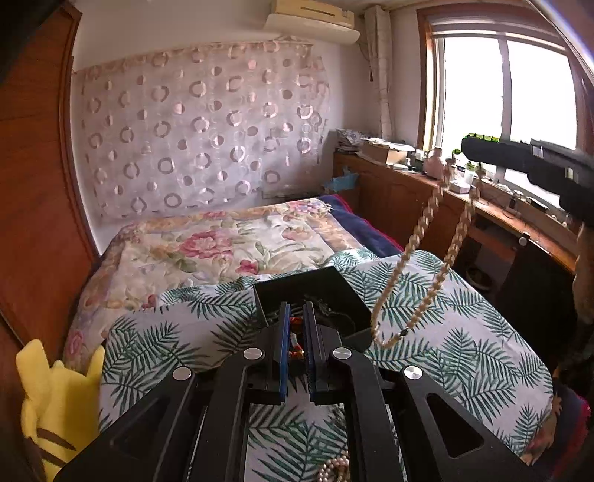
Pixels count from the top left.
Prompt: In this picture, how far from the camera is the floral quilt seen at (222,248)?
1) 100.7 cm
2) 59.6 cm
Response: 1

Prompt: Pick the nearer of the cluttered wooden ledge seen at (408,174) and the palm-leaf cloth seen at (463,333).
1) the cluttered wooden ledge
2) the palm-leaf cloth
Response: 2

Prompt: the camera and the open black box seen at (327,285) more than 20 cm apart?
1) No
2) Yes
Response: 2

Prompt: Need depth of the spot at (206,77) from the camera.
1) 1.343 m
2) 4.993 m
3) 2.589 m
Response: 1

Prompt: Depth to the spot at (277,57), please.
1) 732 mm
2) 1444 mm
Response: 2

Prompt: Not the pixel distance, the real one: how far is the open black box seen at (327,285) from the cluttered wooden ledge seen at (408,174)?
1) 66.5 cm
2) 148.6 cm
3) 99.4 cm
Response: 2

